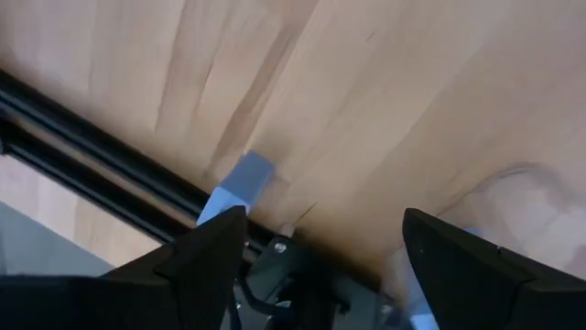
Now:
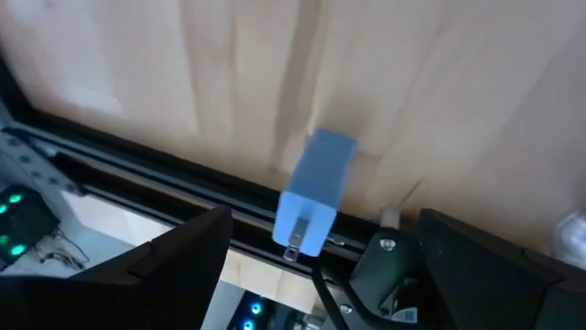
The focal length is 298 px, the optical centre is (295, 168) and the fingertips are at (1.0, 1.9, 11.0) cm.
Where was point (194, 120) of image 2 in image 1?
[154, 120]
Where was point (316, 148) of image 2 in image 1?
[246, 165]
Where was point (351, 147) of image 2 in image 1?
[270, 170]
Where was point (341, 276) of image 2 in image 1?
[241, 274]
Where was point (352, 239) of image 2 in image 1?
[256, 241]
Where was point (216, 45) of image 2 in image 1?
[193, 72]
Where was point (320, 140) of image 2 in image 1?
[250, 160]
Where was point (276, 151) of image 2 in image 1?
[214, 161]
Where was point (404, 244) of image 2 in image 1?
[294, 249]
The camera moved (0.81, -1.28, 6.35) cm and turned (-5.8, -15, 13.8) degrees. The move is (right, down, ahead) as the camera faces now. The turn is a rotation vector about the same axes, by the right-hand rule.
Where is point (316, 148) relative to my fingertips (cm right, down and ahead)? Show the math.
Same point in image 1: (246, 165)
Lens distortion: small, but the shift is too small to rely on once the turn is undone
Depth by eye ≈ 16.5 cm
Right of the camera = (x - centre x) · depth / focal length = (316 - 295) · 16.5 / 298 = 1.2 cm
Down from the camera = (y - centre y) · depth / focal length = (148 - 168) · 16.5 / 298 = -1.1 cm
Offset = (right, down, depth) - fingertips = (1.2, -1.1, 16.5) - (1.0, 1.9, 11.0) = (0.2, -3.0, 5.5) cm
Is that point where the fingertips would close? no
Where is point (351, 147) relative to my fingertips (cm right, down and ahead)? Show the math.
Same point in image 1: (270, 170)
Lens distortion: small
With the camera's turn undone = (270, 170) rotated by (5.8, 15, -13.8) degrees = (346, 136)
Parallax in y = 136 - 147 = -11 px
Pixels from centre = 136 - 168 = -32 px
Depth = (focal length · move down - pixels from centre · move ahead) / parallax = (298 · (-1.28) - (-32) · 6.35) / (-11) = (-381.44 - (-203.2)) / (-11) = -178.24 / (-11) = 16.2 cm
Right of the camera = (x - centre x) · depth / focal length = (351 - 295) · 16.2 / 298 = 3.0 cm
Down from the camera = (y - centre y) · depth / focal length = (147 - 168) · 16.2 / 298 = -1.1 cm
Offset = (right, down, depth) - fingertips = (3.0, -1.1, 16.2) - (1.0, 1.9, 11.0) = (2.0, -3.0, 5.2) cm
Is that point where the fingertips would close? no
